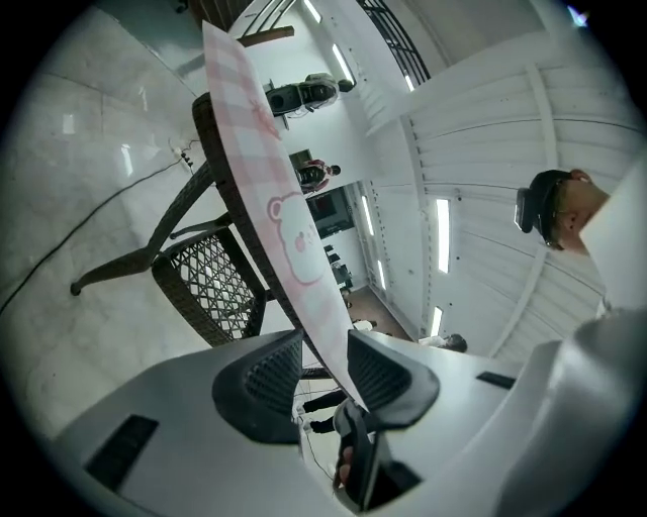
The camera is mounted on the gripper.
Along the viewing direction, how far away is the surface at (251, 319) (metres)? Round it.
0.5 m
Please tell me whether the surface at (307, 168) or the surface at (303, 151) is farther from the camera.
The surface at (303, 151)
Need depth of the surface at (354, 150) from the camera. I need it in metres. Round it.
2.9 m
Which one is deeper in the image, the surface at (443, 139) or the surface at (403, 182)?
The surface at (403, 182)
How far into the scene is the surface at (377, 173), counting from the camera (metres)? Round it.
3.3 m
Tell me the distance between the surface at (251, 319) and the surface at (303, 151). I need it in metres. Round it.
3.1 m
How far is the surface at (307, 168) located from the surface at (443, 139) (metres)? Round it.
2.0 m
